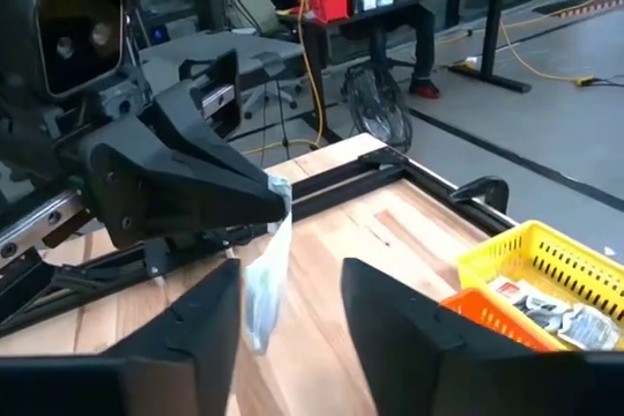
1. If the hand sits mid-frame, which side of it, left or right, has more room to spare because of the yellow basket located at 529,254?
Left.
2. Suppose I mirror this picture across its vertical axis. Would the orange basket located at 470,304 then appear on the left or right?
Left.
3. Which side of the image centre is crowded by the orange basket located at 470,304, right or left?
Right.
